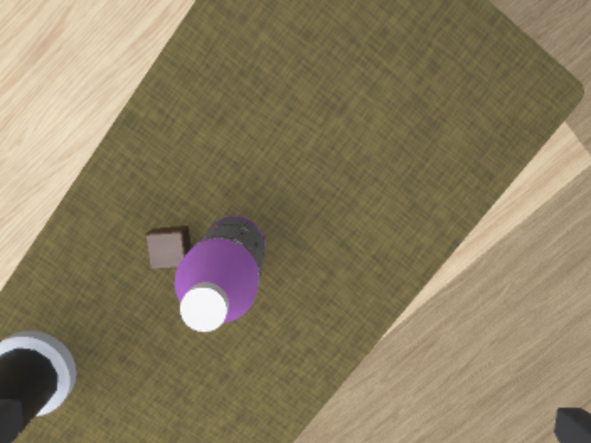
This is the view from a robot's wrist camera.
The remaining forward travel before the fingers are even with the bottle at pixel (221, 273) is 0.273 m.
Judging by eye, the cube at pixel (167, 246) is 0.499 m from the camera.
Seen from the wrist camera, the bottle at pixel (221, 273) is offset from the fingertips by 0.051 m left.
